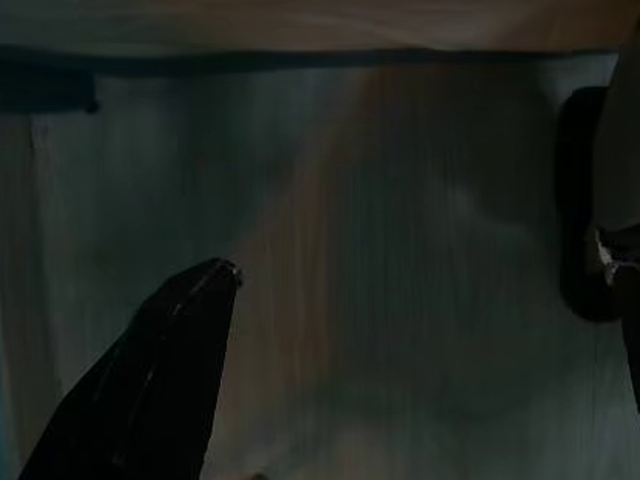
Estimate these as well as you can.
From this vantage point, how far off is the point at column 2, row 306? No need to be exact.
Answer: The distance between the camera and the point at column 2, row 306 comes out to 604 millimeters.
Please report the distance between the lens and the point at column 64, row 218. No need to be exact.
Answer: The camera depth at the point at column 64, row 218 is 644 millimeters.
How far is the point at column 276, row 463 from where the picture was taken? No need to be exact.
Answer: As far as I can tell, the point at column 276, row 463 is 626 millimeters from the camera.
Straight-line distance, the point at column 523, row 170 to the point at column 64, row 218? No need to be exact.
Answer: The real-world distance between the point at column 523, row 170 and the point at column 64, row 218 is approximately 444 millimeters.
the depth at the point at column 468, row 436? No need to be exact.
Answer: The point at column 468, row 436 sits 578 millimeters from the camera.
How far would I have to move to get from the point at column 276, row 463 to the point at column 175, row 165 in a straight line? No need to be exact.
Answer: Between the point at column 276, row 463 and the point at column 175, row 165, the distance is 304 millimeters.
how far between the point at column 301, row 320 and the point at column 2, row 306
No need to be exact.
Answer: Taking depth into account, the point at column 301, row 320 and the point at column 2, row 306 are 273 millimeters apart.
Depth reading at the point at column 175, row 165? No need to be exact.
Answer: In camera coordinates, the point at column 175, row 165 has a depth of 607 millimeters.
